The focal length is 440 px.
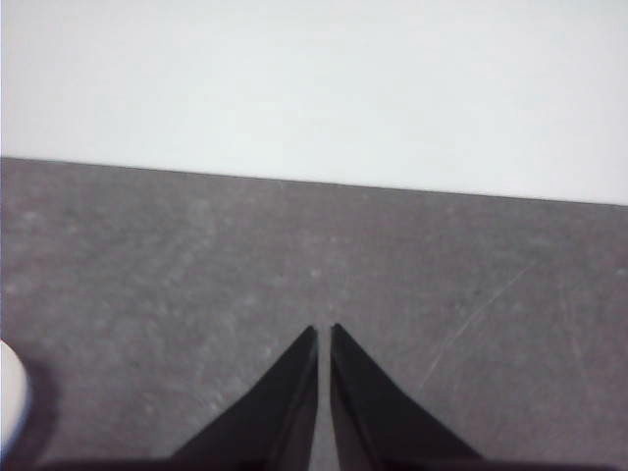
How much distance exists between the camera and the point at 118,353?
39.9 cm

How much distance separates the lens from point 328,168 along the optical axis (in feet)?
2.422

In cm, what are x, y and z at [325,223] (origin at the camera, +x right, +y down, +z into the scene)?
(0.5, -1.6, 63.3)

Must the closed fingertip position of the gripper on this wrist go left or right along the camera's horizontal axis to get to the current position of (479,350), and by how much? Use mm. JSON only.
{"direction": "right", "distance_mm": 151}

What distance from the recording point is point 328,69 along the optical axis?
658 millimetres

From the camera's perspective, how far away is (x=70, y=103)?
72.2 cm

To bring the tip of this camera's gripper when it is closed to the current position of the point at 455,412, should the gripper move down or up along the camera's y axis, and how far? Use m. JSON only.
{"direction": "down", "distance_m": 0.117}

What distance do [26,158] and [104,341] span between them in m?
0.539

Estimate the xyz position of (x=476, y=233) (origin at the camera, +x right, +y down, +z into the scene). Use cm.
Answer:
(21.9, -0.1, 62.8)

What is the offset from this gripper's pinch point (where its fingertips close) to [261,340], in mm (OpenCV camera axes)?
(-59, 72, 301)

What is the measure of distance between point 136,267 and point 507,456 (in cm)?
41.8

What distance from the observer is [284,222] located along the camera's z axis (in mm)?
629

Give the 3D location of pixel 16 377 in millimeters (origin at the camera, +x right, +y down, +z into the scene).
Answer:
(-232, 109, 336)

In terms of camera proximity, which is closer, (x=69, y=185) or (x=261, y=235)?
(x=261, y=235)

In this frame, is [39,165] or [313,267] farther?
[39,165]

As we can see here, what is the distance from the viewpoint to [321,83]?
0.669 meters

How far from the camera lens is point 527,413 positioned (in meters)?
0.367

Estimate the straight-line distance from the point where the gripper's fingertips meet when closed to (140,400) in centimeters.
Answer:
29.4

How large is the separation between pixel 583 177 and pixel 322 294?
0.493 m

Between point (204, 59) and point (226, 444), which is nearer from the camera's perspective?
point (226, 444)

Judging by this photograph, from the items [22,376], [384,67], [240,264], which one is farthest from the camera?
[384,67]

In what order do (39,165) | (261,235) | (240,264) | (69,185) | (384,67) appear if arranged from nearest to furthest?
(240,264) < (261,235) < (384,67) < (69,185) < (39,165)

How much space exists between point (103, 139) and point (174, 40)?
0.712 feet

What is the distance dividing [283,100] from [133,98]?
0.788 feet

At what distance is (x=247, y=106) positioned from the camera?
69.7 centimetres

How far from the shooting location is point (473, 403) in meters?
0.373
